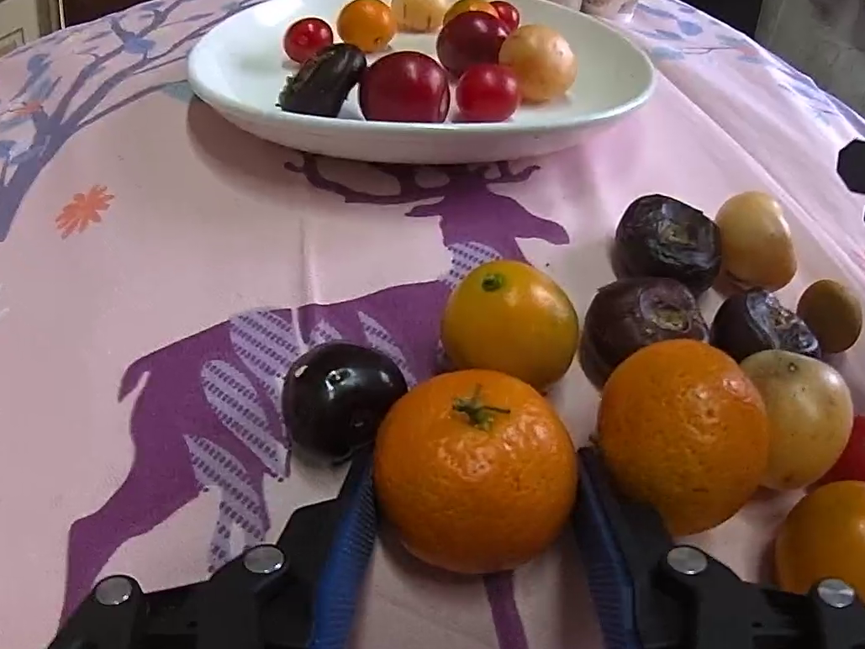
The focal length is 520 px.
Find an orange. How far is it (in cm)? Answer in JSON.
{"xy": [473, 458], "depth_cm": 9.8}
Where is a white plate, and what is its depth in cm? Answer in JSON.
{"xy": [239, 67], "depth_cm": 24.3}
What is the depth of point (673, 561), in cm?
7.4
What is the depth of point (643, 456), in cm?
9.8
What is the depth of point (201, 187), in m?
0.193
